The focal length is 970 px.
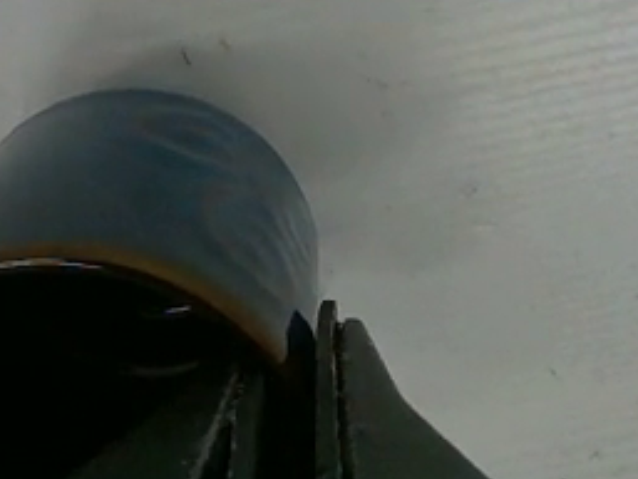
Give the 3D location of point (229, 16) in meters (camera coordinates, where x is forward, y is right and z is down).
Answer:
(0.190, -0.017, -0.044)

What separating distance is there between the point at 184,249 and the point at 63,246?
0.016 metres

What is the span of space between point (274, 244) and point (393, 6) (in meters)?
0.063

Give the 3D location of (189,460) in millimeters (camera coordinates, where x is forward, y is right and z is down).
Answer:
(92, -12, 21)

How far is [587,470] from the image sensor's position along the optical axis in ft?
0.777

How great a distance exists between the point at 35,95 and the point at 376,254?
0.259 ft

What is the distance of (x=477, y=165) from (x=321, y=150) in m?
0.033

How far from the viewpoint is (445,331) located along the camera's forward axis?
8.67 inches

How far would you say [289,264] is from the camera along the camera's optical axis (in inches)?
6.01

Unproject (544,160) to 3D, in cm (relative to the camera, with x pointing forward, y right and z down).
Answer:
(19.9, 4.7, -1.7)

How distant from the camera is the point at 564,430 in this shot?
231 millimetres

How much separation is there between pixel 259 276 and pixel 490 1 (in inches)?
3.23

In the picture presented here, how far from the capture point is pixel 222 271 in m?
0.129

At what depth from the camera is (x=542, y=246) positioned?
0.685 feet

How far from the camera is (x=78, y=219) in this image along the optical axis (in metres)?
0.130

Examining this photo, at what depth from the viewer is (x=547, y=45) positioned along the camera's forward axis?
18.8cm

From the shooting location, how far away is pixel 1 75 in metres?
0.199
